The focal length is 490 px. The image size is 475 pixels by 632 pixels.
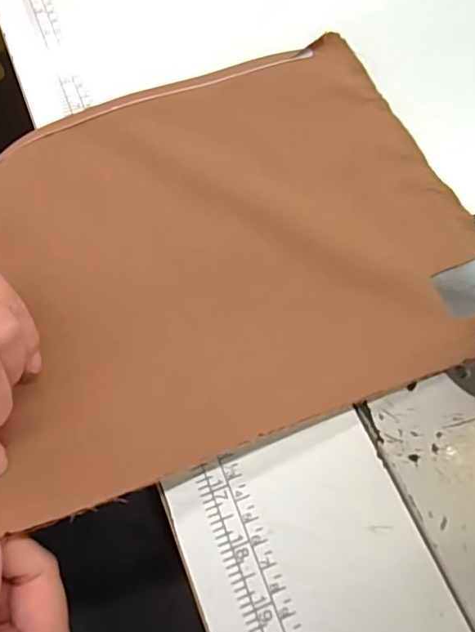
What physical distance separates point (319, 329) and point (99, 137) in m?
0.18

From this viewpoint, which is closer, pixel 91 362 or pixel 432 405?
pixel 91 362

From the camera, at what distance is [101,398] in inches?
10.25

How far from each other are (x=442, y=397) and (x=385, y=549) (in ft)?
0.27

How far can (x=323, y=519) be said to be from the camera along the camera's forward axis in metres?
0.27

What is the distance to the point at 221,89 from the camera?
323 mm

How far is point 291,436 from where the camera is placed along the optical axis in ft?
0.92

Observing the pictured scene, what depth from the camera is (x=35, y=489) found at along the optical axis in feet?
0.75

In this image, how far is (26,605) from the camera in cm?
21.9

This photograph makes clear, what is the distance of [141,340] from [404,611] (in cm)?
17.3

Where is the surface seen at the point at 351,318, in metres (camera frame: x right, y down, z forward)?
(0.060, -0.002, 0.299)

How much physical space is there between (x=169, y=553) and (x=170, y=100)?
1.113ft

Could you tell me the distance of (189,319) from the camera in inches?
11.21

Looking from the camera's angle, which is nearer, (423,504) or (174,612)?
(423,504)

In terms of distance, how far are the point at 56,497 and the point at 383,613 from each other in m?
0.16

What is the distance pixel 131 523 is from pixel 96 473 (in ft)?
0.65

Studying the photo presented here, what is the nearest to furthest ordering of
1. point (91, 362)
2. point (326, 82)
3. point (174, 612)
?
point (91, 362)
point (326, 82)
point (174, 612)

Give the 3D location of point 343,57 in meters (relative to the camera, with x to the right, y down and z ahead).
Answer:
(0.075, -0.192, 0.354)

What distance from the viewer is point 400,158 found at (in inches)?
13.47

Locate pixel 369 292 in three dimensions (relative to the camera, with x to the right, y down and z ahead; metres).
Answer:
(0.072, -0.018, 0.307)

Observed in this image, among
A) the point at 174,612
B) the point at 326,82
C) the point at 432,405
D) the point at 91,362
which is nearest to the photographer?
the point at 91,362

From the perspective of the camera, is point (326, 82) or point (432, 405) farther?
point (326, 82)

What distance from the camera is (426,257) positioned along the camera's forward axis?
32.1 cm
